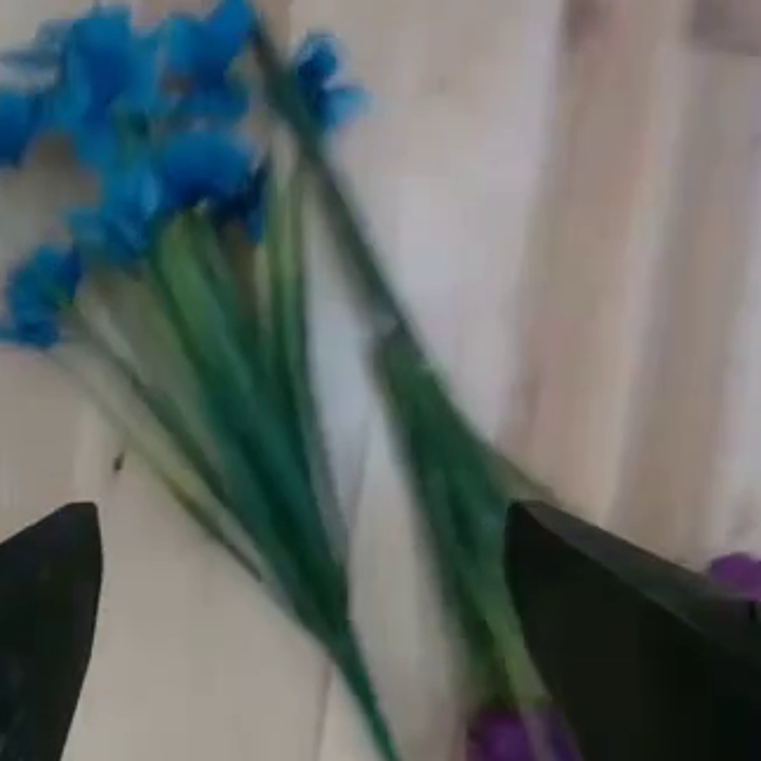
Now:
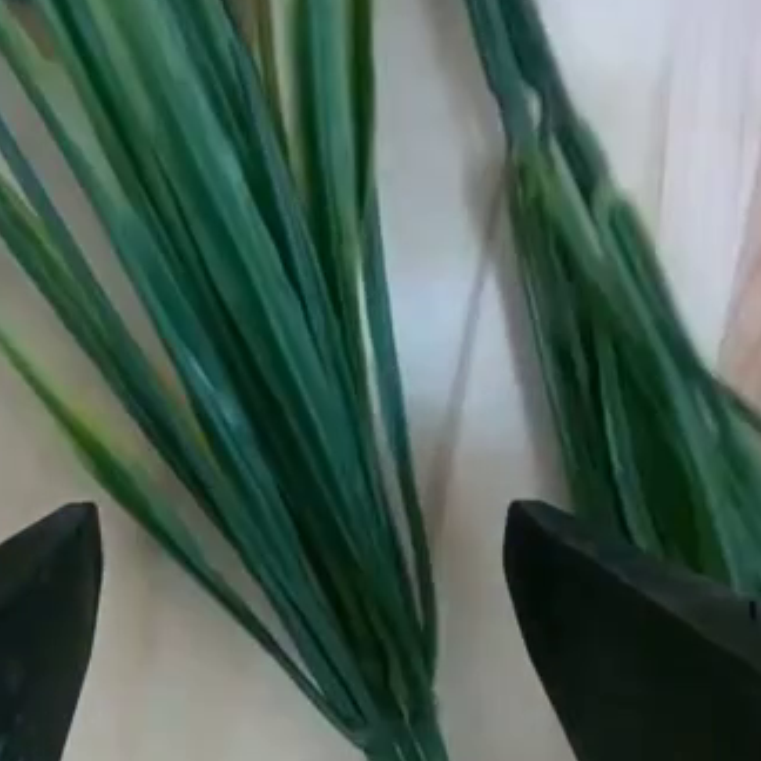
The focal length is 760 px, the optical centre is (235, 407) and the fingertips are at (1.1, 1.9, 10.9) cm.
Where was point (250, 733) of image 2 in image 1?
[257, 640]
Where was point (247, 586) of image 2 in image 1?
[260, 560]
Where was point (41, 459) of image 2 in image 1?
[153, 501]
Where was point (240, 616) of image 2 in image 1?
[257, 575]
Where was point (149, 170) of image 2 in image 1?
[206, 367]
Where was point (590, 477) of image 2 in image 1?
[431, 507]
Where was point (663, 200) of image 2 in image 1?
[463, 364]
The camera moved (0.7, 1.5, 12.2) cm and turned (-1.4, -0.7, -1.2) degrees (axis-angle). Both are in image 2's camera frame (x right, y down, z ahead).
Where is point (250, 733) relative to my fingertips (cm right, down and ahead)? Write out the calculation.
Same point in image 1: (257, 640)
Lens distortion: small
With the camera's turn undone = (257, 640) rotated by (1.4, 0.7, 1.2) degrees = (261, 620)
Shift in y = 620 - 733 = -113 px
Pixels from centre = 620 - 407 = 213 px
Depth = (focal length * move down - pixels from centre * move ahead) / shift = (760 * 1.5 - 213 * 12.2) / (-113) = (1140 - 2598.6) / (-113) = -1458.6 / (-113) = 12.9 cm
Right of the camera = (x - centre x) * depth / focal length = (250 - 235) * 12.9 / 760 = 0.3 cm
Down from the camera = (y - centre y) * depth / focal length = (733 - 407) * 12.9 / 760 = 5.5 cm
From the fingertips = (right, down, depth) - fingertips = (0.3, 5.5, 12.9) - (1.1, 1.9, 10.9) = (-0.8, 3.6, 2.0) cm
Between the fingers? no
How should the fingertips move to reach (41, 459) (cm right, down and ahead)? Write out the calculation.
Same point in image 1: (153, 501)
Lens distortion: small
With the camera's turn undone = (153, 501) rotated by (1.4, 0.7, 1.2) degrees = (161, 480)
Shift in x = 161 - 41 = 120 px
Pixels from centre = 161 - 235 = -74 px
Depth = (focal length * move right - pixels from centre * move ahead) / shift = (760 * 0.7 - (-74) * 12.2) / 120 = (532 - (-902.8)) / 120 = 1434.8 / 120 = 12.0 cm
Right of the camera = (x - centre x) * depth / focal length = (41 - 235) * 12.0 / 760 = -3.1 cm
Down from the camera = (y - centre y) * depth / focal length = (459 - 407) * 12.0 / 760 = 0.8 cm
From the fingertips = (right, down, depth) - fingertips = (-3.1, 0.8, 12.0) - (1.1, 1.9, 10.9) = (-4.2, -1.1, 1.1) cm
Between the fingers? maybe
